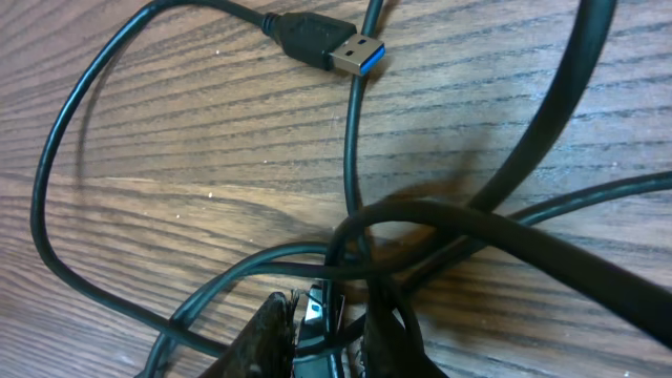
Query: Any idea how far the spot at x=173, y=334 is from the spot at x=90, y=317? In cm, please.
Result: roughly 5.5 cm
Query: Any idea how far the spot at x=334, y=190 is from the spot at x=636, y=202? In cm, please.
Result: roughly 8.6 cm
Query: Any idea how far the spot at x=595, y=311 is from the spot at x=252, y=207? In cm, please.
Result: roughly 11.4 cm
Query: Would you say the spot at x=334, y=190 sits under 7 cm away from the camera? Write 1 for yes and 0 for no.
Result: 0
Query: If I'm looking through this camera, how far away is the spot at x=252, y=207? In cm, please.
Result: About 13.2 cm from the camera.
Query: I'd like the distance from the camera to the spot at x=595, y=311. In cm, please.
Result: 9.3 cm from the camera.
